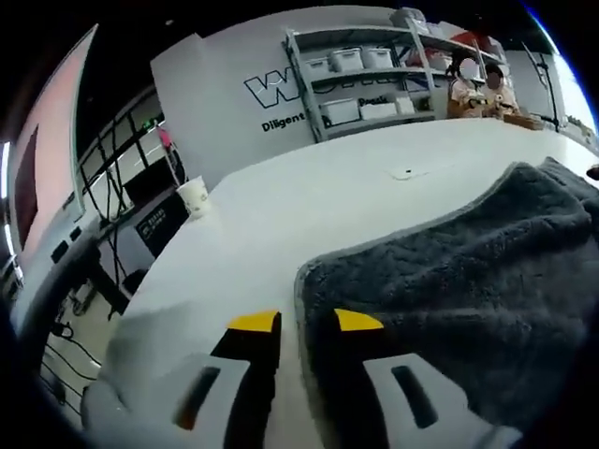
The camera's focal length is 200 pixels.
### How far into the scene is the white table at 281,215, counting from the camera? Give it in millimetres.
286 millimetres

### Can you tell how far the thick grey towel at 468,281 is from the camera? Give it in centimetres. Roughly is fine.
10 centimetres

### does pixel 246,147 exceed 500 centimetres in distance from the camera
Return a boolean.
False

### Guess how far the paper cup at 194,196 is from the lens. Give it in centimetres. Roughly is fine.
39 centimetres

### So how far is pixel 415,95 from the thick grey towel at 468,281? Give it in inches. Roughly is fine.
123 inches

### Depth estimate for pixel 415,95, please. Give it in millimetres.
2068 millimetres

